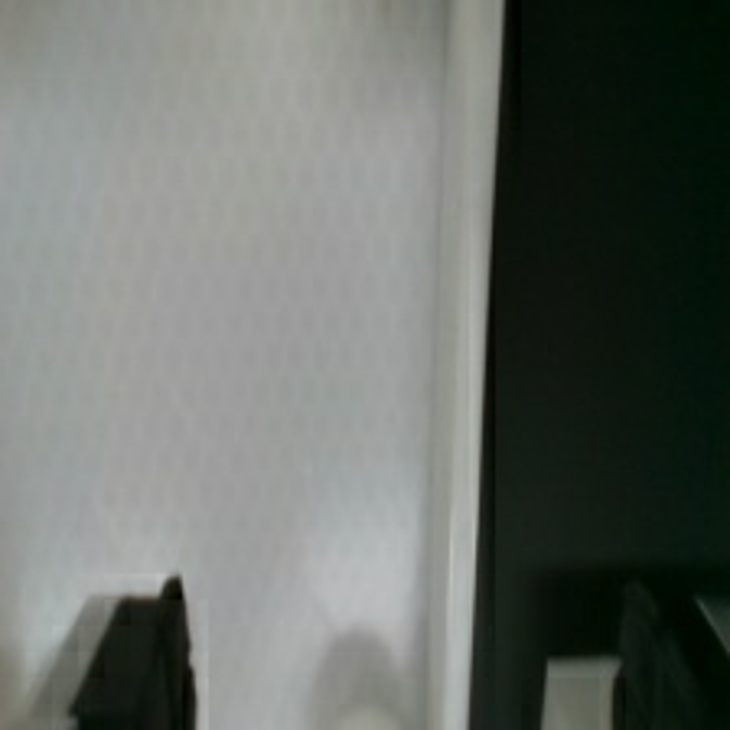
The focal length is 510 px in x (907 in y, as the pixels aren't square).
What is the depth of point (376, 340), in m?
0.152
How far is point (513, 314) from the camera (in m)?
0.155
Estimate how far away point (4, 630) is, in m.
0.162
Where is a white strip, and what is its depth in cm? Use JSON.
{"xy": [474, 43], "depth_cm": 14.0}
